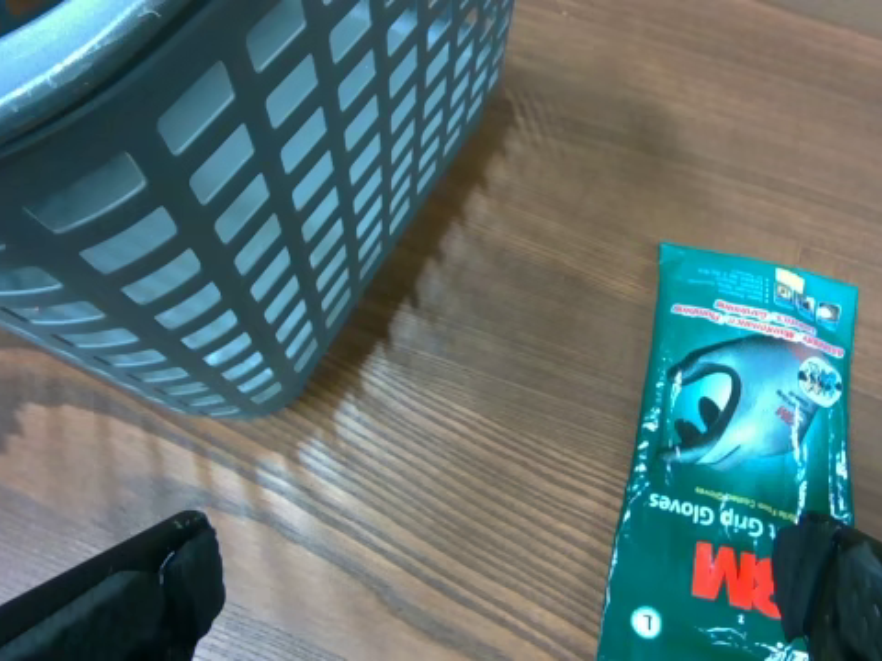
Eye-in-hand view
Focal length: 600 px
Prompt: Check whether the teal packet at (739,458) lies right of the TCP.
A. No B. Yes
Response: B

Prompt: How far does the hand have to reach forward to get level with the teal packet at (739,458)?
A. 21.4 centimetres B. 14.7 centimetres
Response: A

Prompt: Quick one: lateral offset from the jaws to the basket at (180,166)?
A. right by 9.0 centimetres B. left by 9.0 centimetres
Response: B

